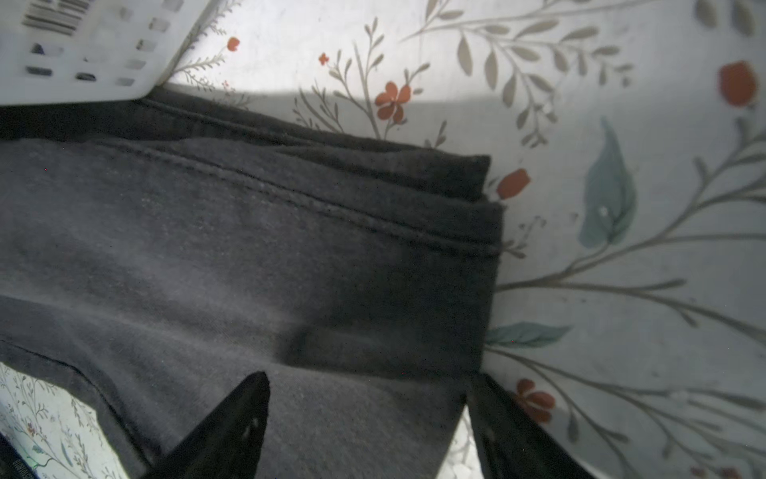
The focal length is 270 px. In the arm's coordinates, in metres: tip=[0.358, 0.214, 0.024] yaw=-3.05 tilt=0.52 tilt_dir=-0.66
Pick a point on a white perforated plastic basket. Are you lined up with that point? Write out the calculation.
White perforated plastic basket: at (81, 50)
Spot straight below the gripper: (387, 369)
Gap right in the image ≈ -0.110 m
Gap up in the image ≈ 0.114 m
Image right, in the arm's axes = (cos(yaw), sin(yaw)) = (cos(-3.05), sin(-3.05)) = (-0.996, -0.091)
Image up, in the arm's axes = (-sin(yaw), cos(yaw)) = (0.091, -0.996)
Move = gap right × image right + gap up × image up = -0.110 × (-0.996, -0.091) + 0.114 × (0.091, -0.996) = (0.120, -0.104) m
Target = tip + move = (0.358, 0.214) + (0.120, -0.104) = (0.478, 0.110) m
Length of the move = √(0.120² + (-0.104)²) = 0.159 m
Lined up (within 0.02 m)? 0.159 ≥ 0.02, so no
